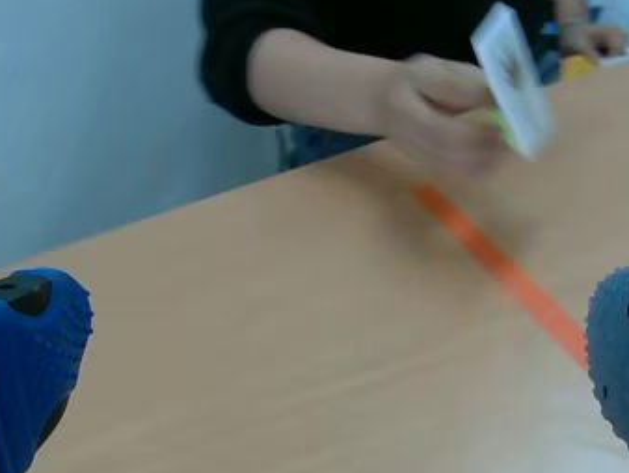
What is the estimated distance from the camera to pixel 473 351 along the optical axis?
1.458 feet

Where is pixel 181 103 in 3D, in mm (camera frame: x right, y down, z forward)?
(-197, -196, 1080)

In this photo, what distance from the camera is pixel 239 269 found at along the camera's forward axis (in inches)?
21.72

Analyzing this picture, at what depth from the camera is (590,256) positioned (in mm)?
498

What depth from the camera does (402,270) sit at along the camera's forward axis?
0.517 meters

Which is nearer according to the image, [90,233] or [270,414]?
[270,414]

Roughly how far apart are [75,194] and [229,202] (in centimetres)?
45.7

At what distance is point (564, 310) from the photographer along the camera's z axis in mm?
460

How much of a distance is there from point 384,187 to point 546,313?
0.641 feet

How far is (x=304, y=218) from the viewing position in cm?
59.2

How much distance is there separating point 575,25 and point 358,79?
2.057ft

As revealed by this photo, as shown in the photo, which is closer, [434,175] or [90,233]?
[434,175]

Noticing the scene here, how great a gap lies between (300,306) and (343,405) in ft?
0.320

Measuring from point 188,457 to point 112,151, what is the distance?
2.295ft

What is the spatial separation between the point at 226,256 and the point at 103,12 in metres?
0.532

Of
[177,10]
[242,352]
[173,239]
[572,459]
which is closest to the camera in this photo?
[572,459]

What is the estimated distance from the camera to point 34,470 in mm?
422

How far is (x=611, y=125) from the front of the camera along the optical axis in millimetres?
628

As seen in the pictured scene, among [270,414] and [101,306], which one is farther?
[101,306]

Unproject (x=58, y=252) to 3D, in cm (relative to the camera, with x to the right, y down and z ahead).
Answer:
(-21.9, 1.4, 61.6)

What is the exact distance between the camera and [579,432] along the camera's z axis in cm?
38.5

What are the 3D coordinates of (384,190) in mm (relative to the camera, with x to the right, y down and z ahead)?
(56, -37, 605)

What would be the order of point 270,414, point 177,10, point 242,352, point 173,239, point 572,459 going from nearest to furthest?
point 572,459, point 270,414, point 242,352, point 173,239, point 177,10
